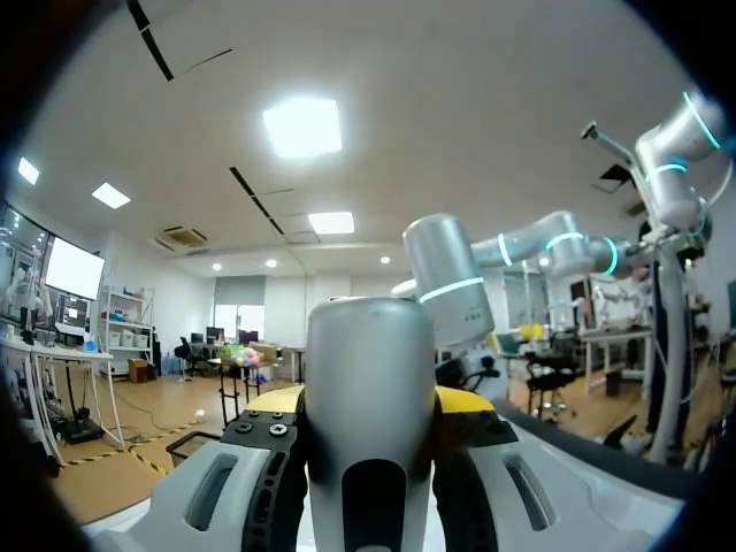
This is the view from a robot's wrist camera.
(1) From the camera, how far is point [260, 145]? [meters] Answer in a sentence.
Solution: The camera sees point [260, 145] at a depth of 1.785 meters.
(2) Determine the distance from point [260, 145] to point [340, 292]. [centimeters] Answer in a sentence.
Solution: distance from point [260, 145] to point [340, 292] is roughly 363.8 centimeters
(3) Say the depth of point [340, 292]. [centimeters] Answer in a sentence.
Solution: Measured from the camera, point [340, 292] is 510.7 centimeters away.
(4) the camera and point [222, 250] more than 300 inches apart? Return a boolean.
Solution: false
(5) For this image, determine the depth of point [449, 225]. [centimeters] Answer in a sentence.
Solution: Point [449, 225] is at a depth of 33.6 centimeters.
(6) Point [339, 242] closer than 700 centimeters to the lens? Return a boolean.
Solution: true
